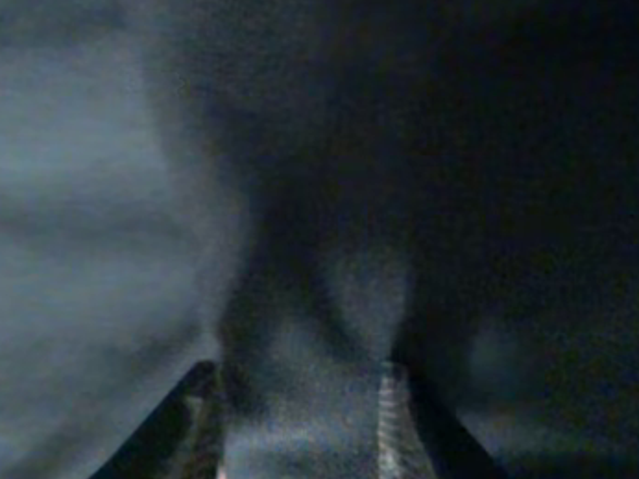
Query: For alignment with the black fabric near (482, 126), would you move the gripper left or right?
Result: right
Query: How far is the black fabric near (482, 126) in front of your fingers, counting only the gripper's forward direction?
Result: about 1.8 cm
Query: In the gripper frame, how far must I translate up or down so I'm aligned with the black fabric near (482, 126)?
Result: up 4.1 cm
